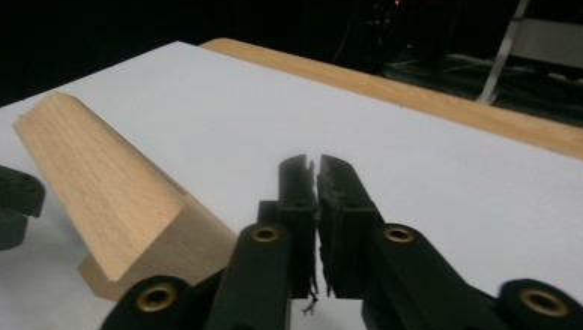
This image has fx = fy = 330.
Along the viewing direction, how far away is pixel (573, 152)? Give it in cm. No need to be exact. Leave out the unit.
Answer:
33
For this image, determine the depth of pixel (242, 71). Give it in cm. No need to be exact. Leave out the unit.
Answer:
45
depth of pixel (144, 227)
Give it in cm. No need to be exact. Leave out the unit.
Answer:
9
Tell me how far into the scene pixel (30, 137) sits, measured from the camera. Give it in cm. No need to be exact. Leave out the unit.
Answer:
14
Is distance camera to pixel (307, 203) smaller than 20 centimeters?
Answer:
Yes
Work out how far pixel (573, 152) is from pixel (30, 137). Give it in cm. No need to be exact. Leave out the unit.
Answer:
44
